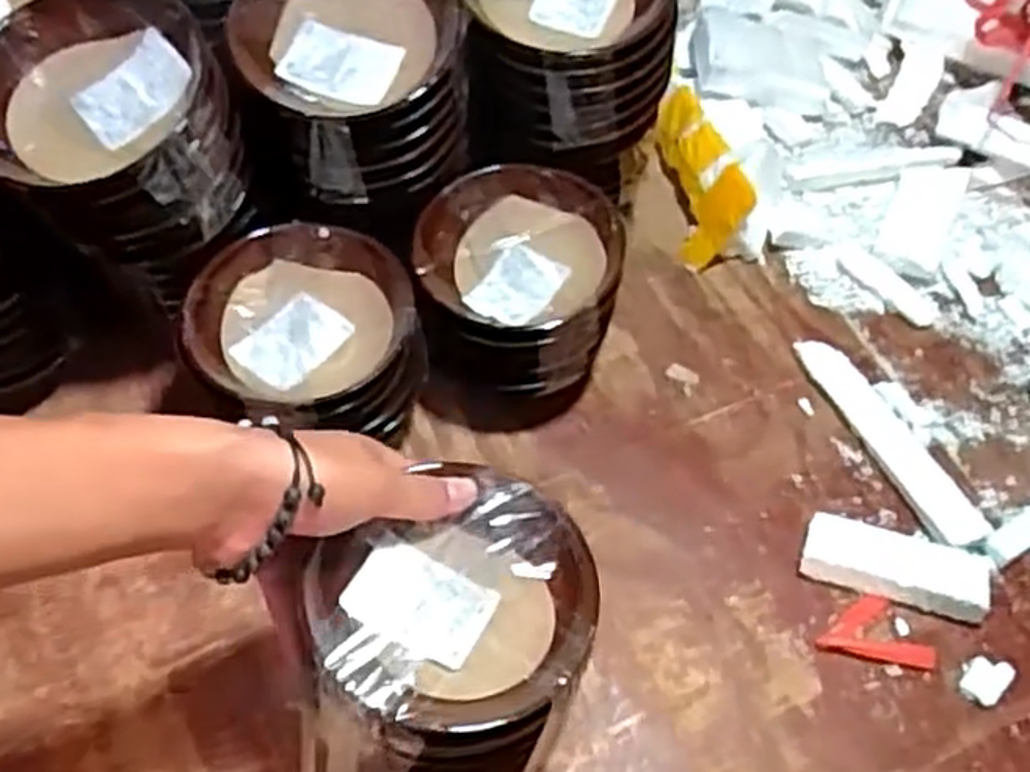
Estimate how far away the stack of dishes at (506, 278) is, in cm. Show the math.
Edges: (514, 162), (514, 427)
True size ≈ 19.0 cm
Size in the image = 427 - 162 = 265 px
Focal length ≈ 1040 px
Depth = focal length · true size / size in the image = 1040 · 19.0 / 265 = 74.6 cm
